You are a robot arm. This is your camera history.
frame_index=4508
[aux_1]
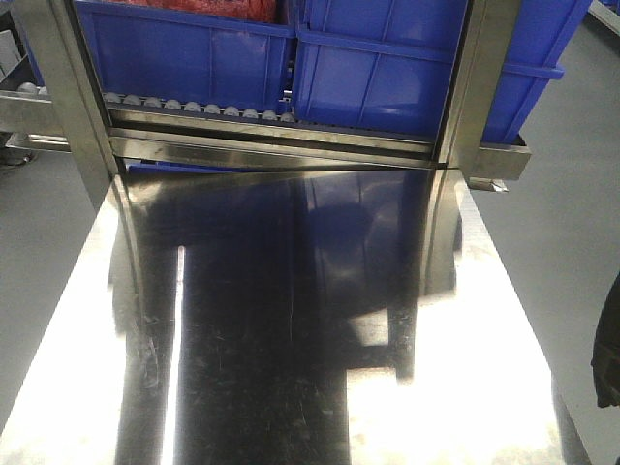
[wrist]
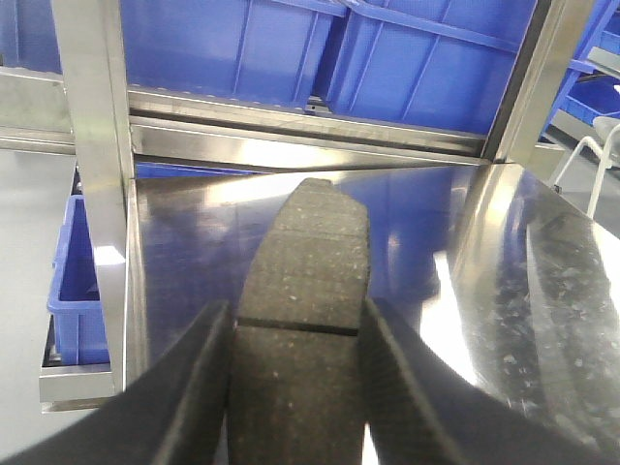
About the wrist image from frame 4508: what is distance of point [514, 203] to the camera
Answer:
Around 681 mm.
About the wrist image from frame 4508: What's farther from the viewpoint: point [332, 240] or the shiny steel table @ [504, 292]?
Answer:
The shiny steel table @ [504, 292].
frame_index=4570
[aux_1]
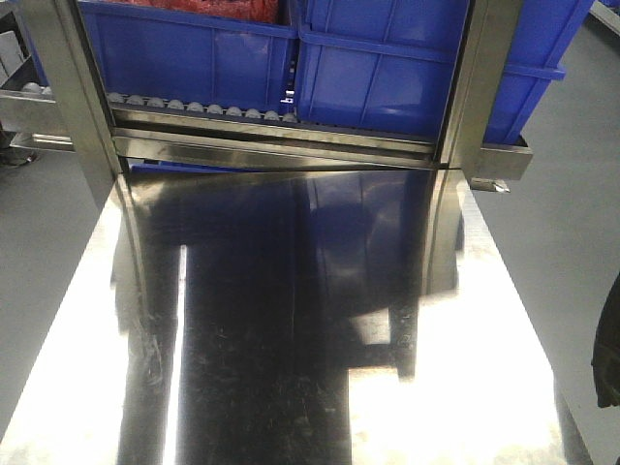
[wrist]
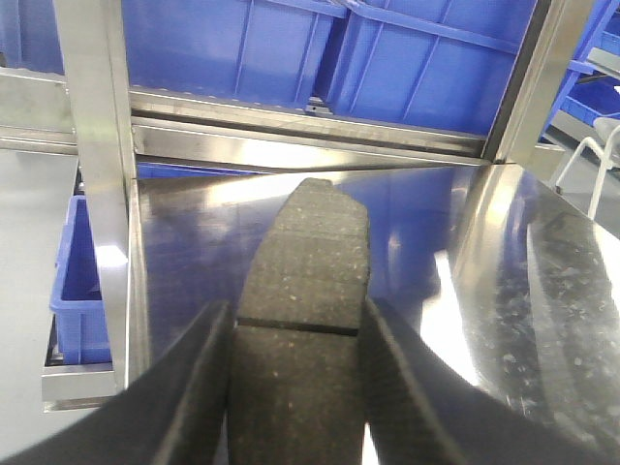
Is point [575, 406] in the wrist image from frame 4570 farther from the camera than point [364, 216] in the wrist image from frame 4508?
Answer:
Yes.
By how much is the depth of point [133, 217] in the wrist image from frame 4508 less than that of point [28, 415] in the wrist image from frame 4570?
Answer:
635 mm.
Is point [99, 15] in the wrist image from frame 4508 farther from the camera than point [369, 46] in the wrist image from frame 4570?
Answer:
No.
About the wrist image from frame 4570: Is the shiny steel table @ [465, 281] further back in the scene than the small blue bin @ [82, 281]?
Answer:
No.
